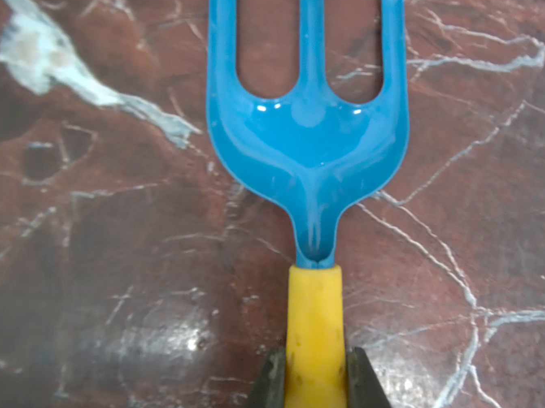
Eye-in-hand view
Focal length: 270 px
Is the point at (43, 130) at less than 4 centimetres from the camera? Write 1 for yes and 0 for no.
0

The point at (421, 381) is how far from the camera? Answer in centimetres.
About 9.9 centimetres

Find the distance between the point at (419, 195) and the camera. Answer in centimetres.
About 10.0 centimetres

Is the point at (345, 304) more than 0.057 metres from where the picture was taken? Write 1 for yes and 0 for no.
1

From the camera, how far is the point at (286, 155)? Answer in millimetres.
About 95 millimetres

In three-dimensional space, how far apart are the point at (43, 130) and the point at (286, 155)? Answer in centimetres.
About 8.0 centimetres

